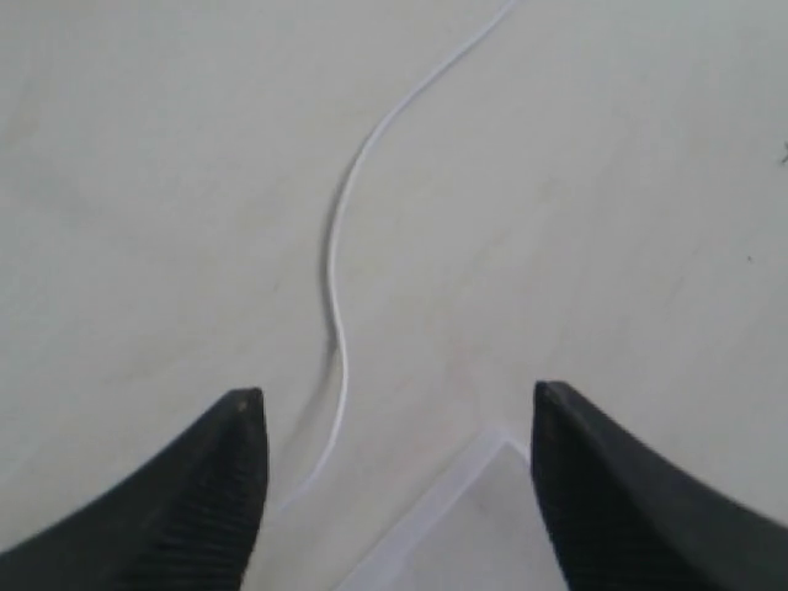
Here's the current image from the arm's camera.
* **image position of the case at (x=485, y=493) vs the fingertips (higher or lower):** Lower.
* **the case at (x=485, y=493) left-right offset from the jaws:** Right by 2.6 cm.
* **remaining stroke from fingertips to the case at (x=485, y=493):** 4.4 cm.
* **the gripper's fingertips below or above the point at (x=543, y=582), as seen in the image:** Above.
